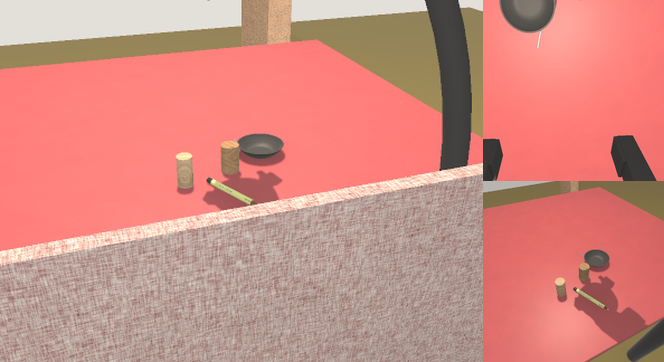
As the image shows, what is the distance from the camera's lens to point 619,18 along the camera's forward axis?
1.320 ft

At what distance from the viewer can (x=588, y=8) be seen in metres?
0.39

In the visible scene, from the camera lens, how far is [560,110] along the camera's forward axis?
20.27 inches

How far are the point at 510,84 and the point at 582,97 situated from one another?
0.18m

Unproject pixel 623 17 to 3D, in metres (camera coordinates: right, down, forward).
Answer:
(0.096, -0.143, 0.402)

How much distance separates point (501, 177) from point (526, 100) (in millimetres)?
338

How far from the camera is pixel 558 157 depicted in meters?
0.61

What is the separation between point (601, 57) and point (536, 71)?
0.490ft

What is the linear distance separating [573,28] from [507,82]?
201mm

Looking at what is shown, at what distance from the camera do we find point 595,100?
50.3cm

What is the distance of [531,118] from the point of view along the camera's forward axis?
528 mm

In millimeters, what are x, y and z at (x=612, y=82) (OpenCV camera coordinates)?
(90, -19, 477)

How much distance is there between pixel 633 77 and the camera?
1.548 feet

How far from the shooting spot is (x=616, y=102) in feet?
1.66

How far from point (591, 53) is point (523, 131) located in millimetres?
290

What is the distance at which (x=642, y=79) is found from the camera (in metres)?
0.47

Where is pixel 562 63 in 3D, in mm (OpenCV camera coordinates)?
(-24, -61, 447)
